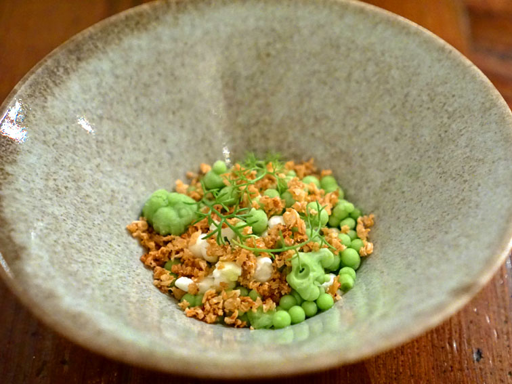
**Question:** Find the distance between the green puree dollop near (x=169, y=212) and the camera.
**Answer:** 27.1 cm.

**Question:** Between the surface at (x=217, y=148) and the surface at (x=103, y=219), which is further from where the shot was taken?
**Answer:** The surface at (x=217, y=148).

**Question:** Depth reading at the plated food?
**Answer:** 25.5 cm.

